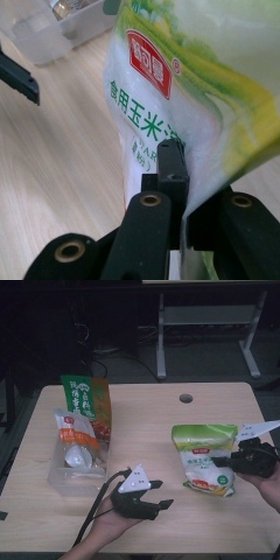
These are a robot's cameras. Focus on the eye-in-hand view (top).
[INFO] distance camera to the point at (201, 196) (centimeters): 7.4
[INFO] distance between the point at (16, 253) and the point at (100, 115) (centimeters): 16.0
[INFO] dist the point at (22, 28) to the point at (110, 210) (centimeters): 33.0
